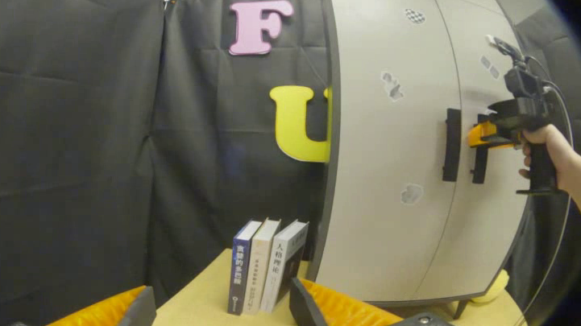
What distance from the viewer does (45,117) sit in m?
0.479

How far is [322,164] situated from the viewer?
1017 mm

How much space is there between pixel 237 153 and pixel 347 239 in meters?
0.642

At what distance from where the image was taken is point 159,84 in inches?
37.90

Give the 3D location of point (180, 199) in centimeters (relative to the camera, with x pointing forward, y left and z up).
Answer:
(100.4, 45.6, -17.8)

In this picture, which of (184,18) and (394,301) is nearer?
(394,301)

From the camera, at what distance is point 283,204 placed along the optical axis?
1028 millimetres

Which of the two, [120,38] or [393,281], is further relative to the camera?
[120,38]

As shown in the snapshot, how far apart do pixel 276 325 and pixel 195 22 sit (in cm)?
139.5

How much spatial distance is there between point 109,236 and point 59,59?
0.730 metres

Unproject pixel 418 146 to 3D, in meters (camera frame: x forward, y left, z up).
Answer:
(0.480, -0.265, 0.035)

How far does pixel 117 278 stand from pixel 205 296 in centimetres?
39.8

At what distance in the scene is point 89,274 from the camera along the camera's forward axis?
23.68 inches

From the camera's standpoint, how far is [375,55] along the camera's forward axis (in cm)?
47.1

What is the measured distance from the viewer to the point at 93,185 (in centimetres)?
66.3

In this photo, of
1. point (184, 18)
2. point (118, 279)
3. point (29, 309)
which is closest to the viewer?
point (29, 309)

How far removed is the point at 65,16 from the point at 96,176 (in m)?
0.673

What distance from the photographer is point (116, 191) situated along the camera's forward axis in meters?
0.758

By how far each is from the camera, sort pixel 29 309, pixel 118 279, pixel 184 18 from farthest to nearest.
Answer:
pixel 184 18 → pixel 118 279 → pixel 29 309

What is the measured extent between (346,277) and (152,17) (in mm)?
1350

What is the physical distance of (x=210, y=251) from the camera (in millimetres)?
1047

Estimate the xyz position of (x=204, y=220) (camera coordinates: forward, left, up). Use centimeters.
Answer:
(104.4, 36.4, -29.0)

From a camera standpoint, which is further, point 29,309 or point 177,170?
point 177,170
